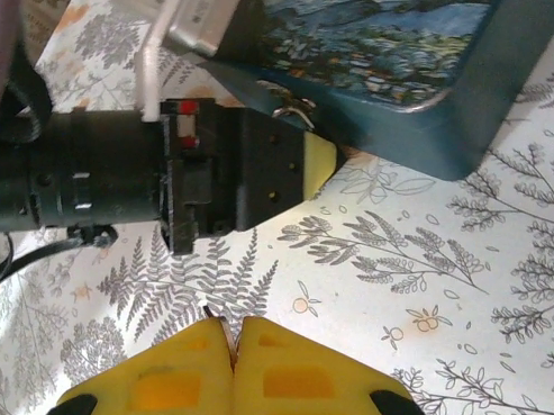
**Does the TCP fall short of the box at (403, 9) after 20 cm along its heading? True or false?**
False.

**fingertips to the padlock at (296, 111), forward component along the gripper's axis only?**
Still 145 mm.

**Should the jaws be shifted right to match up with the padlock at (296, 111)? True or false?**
True.

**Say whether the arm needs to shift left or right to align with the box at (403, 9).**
Hmm, right.

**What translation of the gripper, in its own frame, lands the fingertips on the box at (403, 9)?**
It's 74 mm right, 58 mm up and 125 mm forward.

